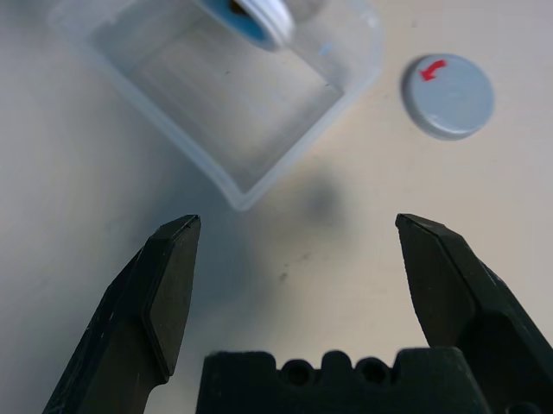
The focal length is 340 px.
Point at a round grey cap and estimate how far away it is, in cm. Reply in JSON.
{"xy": [448, 96], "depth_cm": 18.1}
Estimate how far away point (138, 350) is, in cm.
8.0
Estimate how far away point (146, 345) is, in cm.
8.2
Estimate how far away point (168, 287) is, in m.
0.091
